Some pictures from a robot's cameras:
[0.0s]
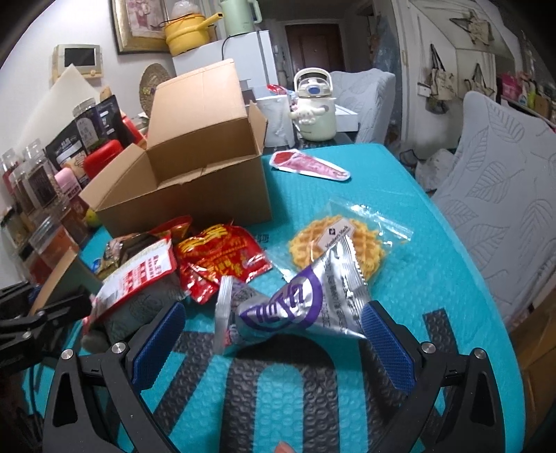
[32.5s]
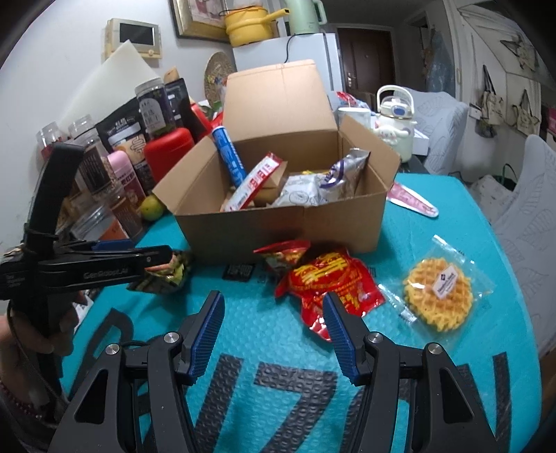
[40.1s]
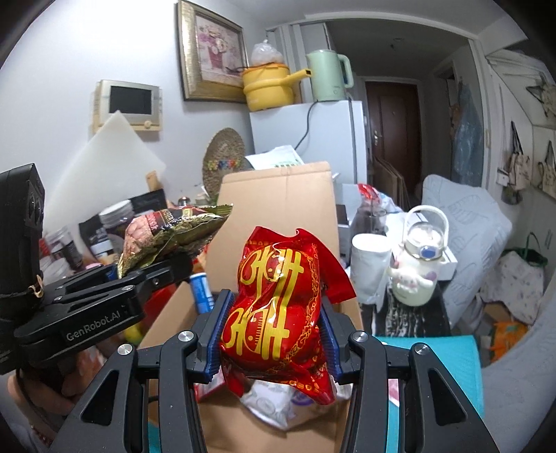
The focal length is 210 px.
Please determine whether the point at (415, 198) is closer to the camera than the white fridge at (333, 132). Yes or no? no
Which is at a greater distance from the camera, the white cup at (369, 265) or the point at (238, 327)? the white cup at (369, 265)
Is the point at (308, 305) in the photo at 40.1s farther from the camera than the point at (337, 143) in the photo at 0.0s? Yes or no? no
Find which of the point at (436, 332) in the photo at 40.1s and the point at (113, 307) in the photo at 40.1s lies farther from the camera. the point at (436, 332) in the photo at 40.1s
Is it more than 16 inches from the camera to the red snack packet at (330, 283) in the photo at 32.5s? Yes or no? no
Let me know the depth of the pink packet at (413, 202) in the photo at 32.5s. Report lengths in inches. about 11.4 inches
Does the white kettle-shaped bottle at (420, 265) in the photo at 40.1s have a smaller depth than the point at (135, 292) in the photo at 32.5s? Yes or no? no
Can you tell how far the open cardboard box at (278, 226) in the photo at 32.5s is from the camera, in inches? about 8.5 inches
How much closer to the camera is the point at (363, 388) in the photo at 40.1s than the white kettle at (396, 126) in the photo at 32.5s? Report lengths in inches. 12.8 inches
